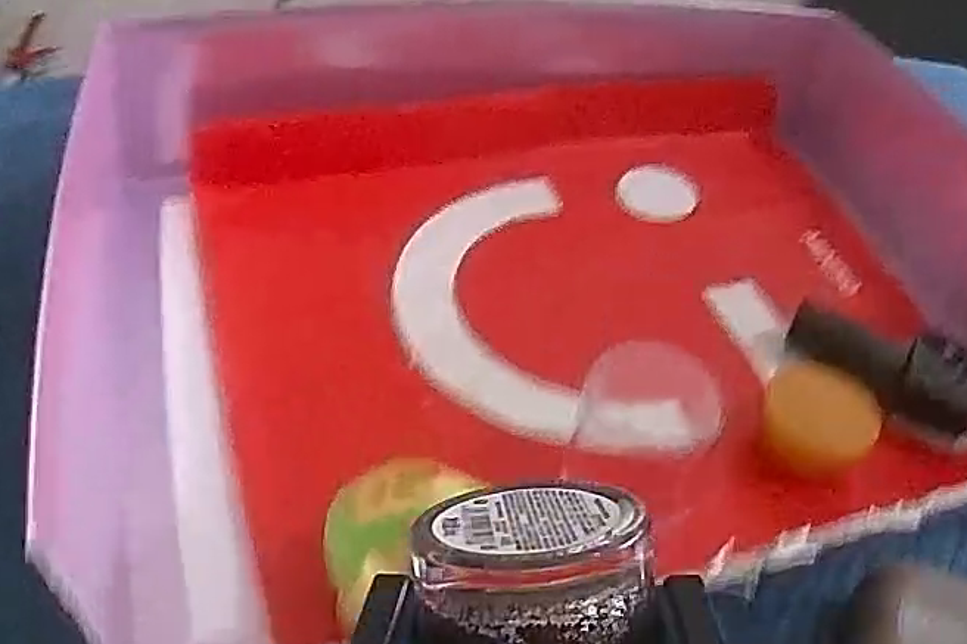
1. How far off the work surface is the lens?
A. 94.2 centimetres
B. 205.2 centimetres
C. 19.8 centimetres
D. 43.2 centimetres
C.
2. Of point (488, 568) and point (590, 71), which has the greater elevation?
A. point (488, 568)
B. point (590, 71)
A.
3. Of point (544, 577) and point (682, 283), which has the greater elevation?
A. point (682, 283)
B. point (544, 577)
B.
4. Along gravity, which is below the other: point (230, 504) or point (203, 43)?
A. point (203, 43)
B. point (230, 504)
B.
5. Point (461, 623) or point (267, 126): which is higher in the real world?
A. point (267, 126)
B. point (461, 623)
B.
